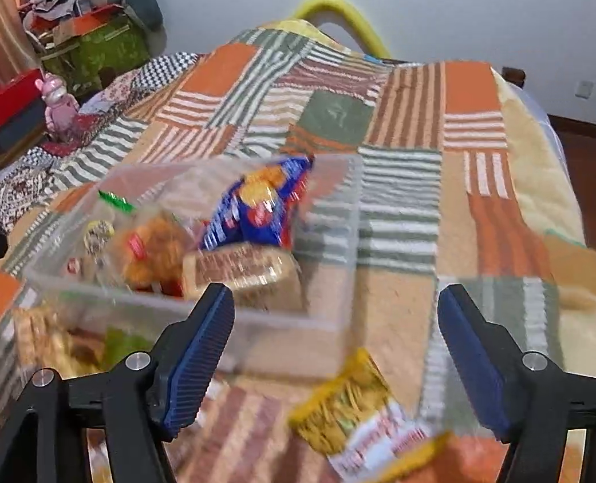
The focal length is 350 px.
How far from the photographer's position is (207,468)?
0.177 metres

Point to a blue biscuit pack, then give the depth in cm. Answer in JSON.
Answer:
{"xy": [259, 207], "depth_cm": 23.3}

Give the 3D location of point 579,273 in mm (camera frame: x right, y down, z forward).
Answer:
(239, 35, 234)

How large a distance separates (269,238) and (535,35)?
1.602 m

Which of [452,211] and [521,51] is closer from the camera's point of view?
[452,211]

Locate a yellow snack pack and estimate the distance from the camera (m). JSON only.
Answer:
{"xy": [367, 419], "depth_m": 0.171}

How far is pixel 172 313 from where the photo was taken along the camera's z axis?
190mm

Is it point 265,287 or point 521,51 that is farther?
point 521,51

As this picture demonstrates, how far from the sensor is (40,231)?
15.65 inches

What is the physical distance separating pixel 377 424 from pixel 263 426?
71 millimetres

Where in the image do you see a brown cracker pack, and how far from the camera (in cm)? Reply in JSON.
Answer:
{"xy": [241, 271], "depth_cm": 22.1}

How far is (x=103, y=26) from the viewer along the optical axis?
1.245 metres

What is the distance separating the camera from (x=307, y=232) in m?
0.321

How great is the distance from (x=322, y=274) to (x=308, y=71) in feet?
1.710

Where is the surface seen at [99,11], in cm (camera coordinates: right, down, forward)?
(-96.9, -102.9, 120.3)

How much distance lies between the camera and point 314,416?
186 millimetres

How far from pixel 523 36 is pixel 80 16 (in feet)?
6.493

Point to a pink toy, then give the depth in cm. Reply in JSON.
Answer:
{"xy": [57, 110], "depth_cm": 89.3}

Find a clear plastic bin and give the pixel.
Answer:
(338, 264)

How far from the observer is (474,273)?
0.249 metres

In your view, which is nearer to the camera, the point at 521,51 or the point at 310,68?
the point at 310,68

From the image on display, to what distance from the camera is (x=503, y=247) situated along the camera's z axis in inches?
10.17
